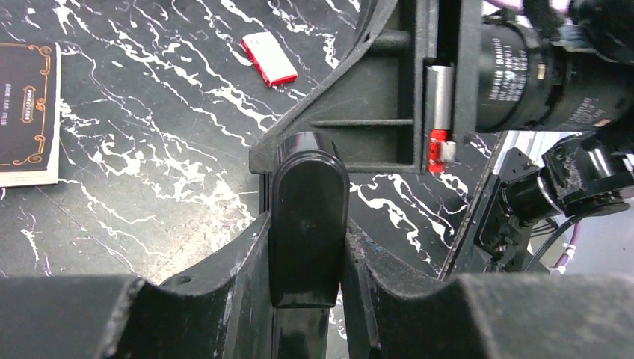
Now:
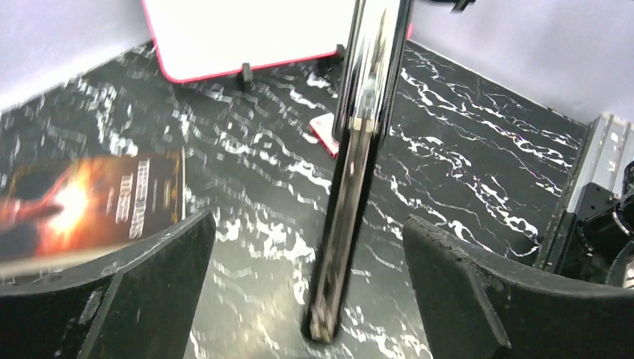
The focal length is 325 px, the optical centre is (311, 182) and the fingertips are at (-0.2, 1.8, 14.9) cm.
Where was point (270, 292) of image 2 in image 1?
[180, 244]
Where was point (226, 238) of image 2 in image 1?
[122, 172]
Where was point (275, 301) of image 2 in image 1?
[186, 256]
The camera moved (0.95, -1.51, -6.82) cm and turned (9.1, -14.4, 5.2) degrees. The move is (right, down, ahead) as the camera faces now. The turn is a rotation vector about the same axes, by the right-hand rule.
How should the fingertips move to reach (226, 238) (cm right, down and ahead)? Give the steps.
In image 1: (122, 172)
Lens distortion: small
Corrected for the turn = (122, 172) rotated by (-9.1, 14.4, -5.2) degrees = (220, 235)
Shift in x = 220 - 226 = -6 px, too small to triangulate
Depth by eye ≈ 38.6 cm
Right of the camera = (x - centre x) × depth / focal length = (226 - 311) × 38.6 / 325 = -10.1 cm
Down from the camera = (y - centre y) × depth / focal length = (238 - 182) × 38.6 / 325 = 6.7 cm
Offset = (right, down, depth) - fingertips = (-10.1, 6.7, 38.6) - (-0.2, 1.8, 14.9) = (-9.9, 4.9, 23.7) cm
Between the fingers? no
